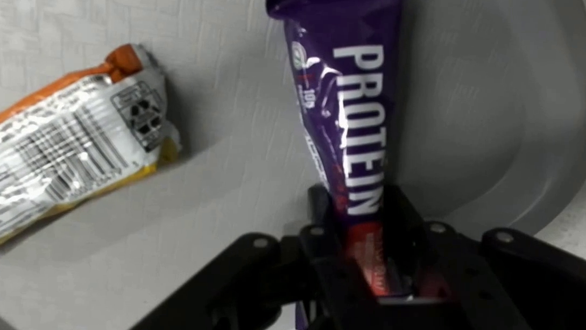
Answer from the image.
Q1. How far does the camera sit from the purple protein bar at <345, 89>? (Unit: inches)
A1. 5.0 inches

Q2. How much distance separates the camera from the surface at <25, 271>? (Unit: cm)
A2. 18.7 centimetres

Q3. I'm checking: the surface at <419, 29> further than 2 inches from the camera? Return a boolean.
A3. true

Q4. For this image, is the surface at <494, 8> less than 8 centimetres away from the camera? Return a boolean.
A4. false

